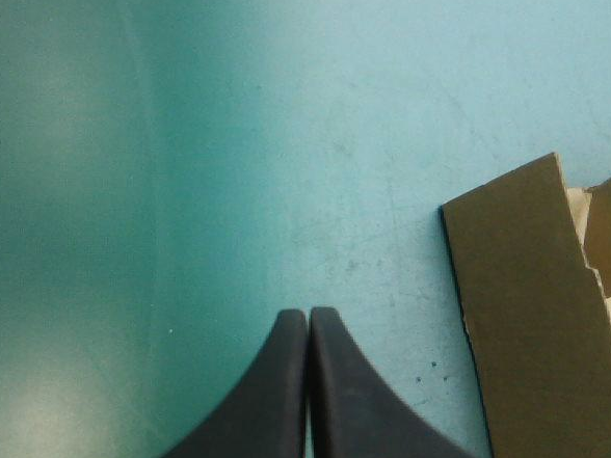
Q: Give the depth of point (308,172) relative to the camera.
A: roughly 33.7 cm
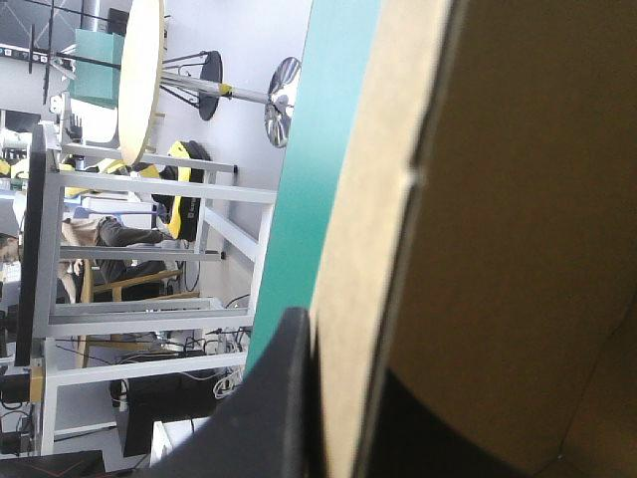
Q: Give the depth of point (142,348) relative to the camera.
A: roughly 277.2 cm
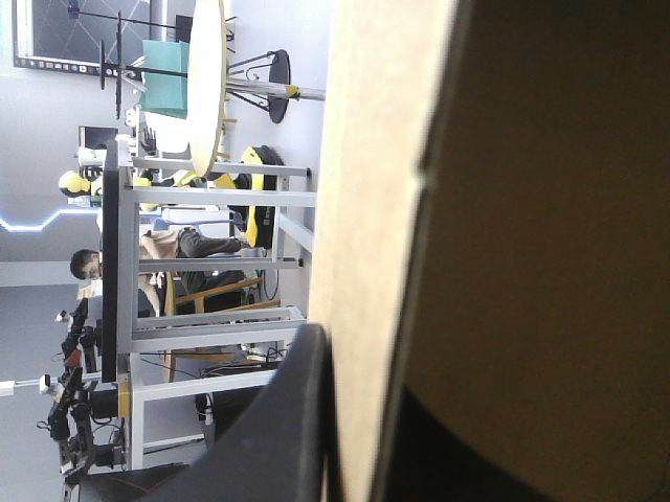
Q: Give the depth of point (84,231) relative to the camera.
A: roughly 499.5 cm
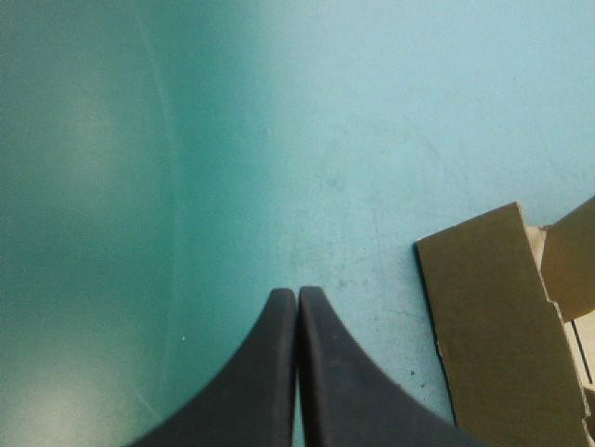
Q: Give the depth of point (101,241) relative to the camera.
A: roughly 33.0 cm
